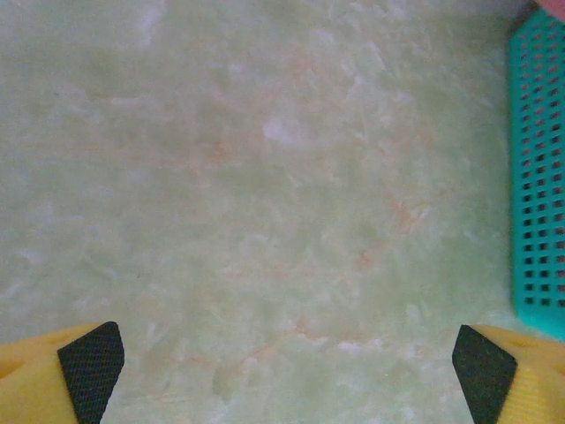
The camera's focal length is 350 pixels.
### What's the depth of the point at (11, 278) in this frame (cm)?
About 16.2 cm.

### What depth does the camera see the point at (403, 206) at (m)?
About 0.262 m.

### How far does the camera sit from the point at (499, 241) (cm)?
About 30.0 cm.

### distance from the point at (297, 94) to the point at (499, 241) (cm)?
About 21.7 cm.

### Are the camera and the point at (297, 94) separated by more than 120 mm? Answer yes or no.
Yes.

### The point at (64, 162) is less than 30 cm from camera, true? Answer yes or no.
Yes.

